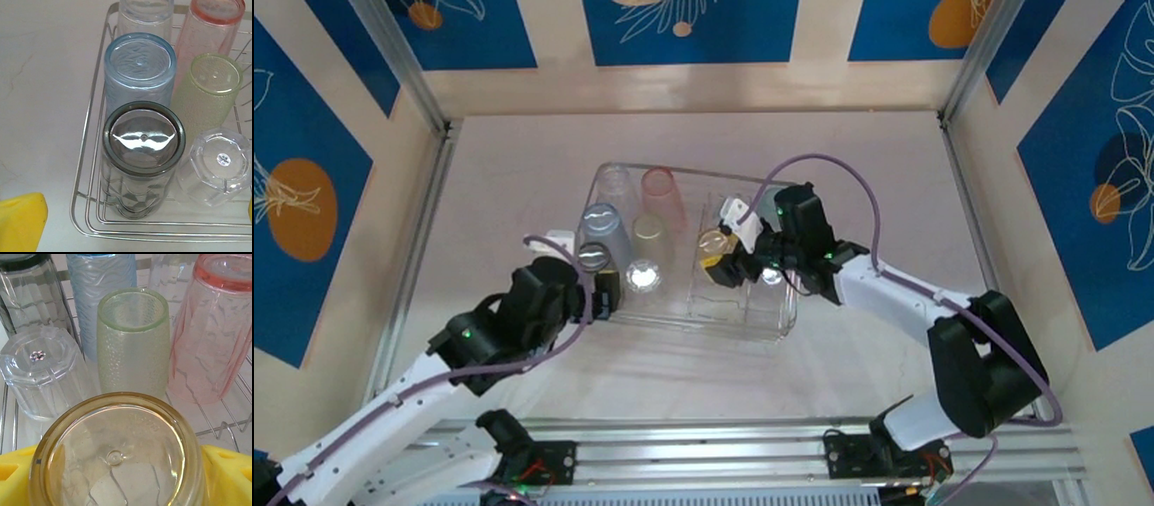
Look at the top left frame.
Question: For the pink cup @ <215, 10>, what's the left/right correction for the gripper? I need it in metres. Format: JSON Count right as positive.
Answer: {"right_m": 0.074}

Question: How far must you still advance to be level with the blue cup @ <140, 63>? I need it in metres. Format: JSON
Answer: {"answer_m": 0.118}

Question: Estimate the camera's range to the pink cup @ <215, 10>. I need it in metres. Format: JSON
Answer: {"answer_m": 0.221}

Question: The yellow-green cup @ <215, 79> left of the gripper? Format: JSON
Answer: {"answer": false}

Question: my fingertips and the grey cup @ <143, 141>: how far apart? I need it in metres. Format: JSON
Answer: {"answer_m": 0.060}

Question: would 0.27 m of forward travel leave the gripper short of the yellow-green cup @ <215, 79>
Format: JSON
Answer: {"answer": false}

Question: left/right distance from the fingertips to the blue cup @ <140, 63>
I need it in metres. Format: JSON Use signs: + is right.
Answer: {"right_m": -0.006}

